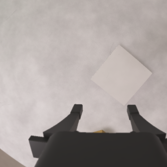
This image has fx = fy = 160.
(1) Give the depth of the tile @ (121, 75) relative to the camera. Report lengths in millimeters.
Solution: Estimated at 258 mm.
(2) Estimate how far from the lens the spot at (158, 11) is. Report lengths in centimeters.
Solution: I'd say 22.7 cm.
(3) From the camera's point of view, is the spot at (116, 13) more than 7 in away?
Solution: yes
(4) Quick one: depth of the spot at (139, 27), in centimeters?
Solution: Its depth is about 23.9 cm.
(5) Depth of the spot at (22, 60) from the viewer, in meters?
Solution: 0.285 m, roughly.
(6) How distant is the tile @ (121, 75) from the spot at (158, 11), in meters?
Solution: 0.130 m or so.
